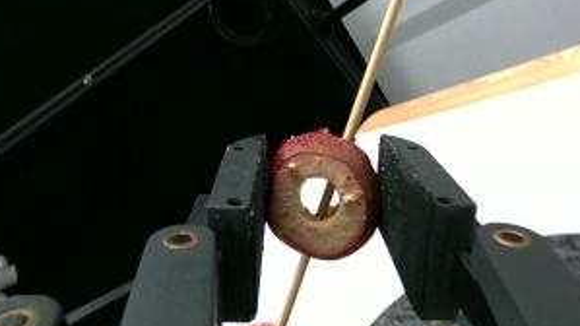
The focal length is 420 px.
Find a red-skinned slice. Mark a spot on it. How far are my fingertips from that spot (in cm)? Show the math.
Where the fingertips would meet: pixel (323, 179), depth ≈ 11.2 cm
Red-skinned slice: pixel (315, 154), depth ≈ 10.1 cm
Ahead = object depth − fingertip depth = 10.1 − 11.2 = -1.1 cm
Right of the fingertips ≈ -0.3 cm
Down from the fingertips ≈ -0.7 cm
Distance = √(ahead² + right² + down²) = √((-1.1)² + (-0.3)² + (-0.7)²) = 1.3 cm
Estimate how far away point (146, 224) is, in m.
1.261
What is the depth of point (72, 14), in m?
1.212
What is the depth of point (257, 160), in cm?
9.7
